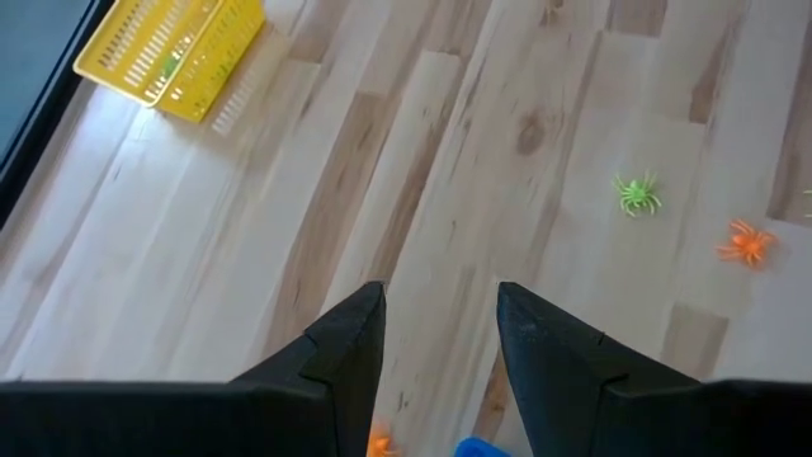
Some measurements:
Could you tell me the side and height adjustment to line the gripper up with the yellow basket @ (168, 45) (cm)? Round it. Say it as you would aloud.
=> twenty-five centimetres to the left, nine centimetres up
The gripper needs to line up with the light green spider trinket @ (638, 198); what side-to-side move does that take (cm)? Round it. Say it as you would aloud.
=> fifteen centimetres to the right
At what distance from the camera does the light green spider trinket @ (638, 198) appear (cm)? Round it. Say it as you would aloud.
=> twenty-eight centimetres
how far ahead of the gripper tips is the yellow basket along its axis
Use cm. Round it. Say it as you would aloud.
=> thirty-five centimetres
